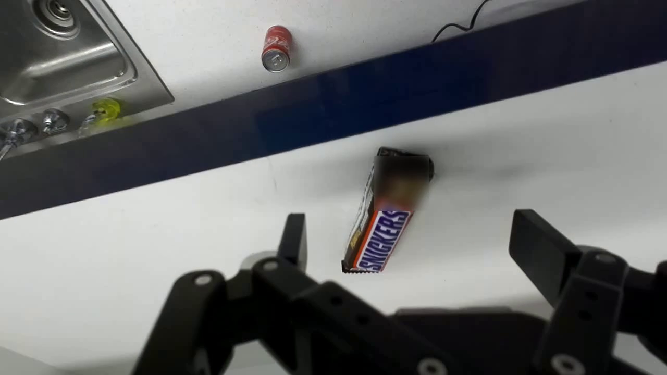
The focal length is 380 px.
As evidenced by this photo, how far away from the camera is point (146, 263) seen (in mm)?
285

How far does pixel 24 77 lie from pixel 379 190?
1.120 m

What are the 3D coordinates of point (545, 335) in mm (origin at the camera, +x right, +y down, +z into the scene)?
(42, 30, 77)

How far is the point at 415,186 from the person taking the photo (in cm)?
20.8

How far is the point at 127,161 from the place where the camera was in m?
0.251

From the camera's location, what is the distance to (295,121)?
230 millimetres

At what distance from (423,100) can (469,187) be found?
0.066 meters

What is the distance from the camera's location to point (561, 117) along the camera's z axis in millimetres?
204

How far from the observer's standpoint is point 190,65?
0.894 m

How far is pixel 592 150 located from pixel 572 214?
0.057 meters

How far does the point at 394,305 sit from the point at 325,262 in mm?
104

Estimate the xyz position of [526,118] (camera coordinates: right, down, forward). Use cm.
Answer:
(10.1, -3.7, 20.3)

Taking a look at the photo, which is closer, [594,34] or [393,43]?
[594,34]

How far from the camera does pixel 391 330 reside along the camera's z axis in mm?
80

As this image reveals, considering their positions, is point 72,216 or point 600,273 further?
point 72,216

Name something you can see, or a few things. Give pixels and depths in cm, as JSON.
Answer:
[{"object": "brown packet", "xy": [387, 219], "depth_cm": 22.2}]

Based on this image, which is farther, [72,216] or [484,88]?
[72,216]

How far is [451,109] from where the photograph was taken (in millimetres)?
200
